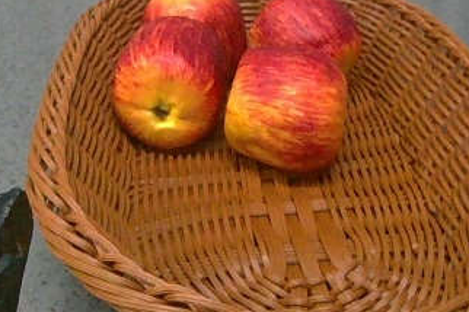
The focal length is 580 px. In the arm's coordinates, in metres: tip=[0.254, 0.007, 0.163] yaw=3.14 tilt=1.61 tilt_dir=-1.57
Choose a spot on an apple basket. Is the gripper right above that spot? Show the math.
Apple basket: at (319, 286)
Where the gripper would land: below the image
Gap right in the image ≈ 0.043 m
Gap up in the image ≈ 0.103 m
Image right, in the arm's axes = (cos(yaw), sin(yaw)) = (cos(3.14), sin(3.14)) = (-1.000, 0.002)
Image up, in the arm's axes = (-sin(yaw), cos(yaw)) = (-0.002, -1.000)
Move = gap right · image right + gap up · image up = 0.043 · (-1.000, 0.002) + 0.103 · (-0.002, -1.000) = (-0.043, -0.103) m
New position = tip + move = (0.254, 0.007) + (-0.043, -0.103) = (0.211, -0.096) m
Distance to move = √((-0.043)² + (-0.103)²) = 0.112 m
Lined up (within 0.02 m)? 0.112 ≥ 0.02, so no
